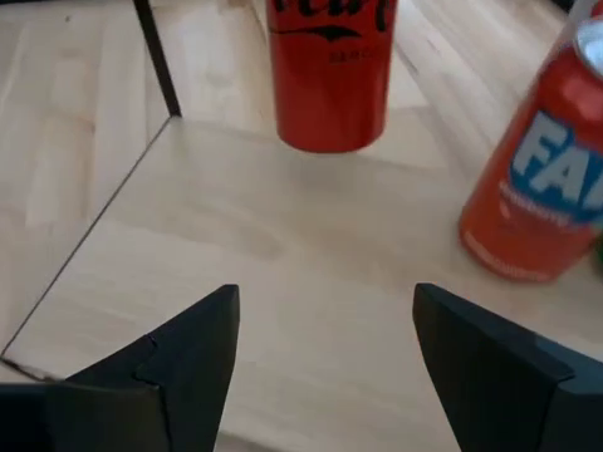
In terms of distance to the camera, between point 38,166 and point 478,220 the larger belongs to point 38,166.
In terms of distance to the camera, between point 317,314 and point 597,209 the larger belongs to point 317,314.
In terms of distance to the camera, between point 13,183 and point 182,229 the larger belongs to point 13,183.
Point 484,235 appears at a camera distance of 21.9 cm.
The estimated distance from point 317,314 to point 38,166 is 28.1 cm.
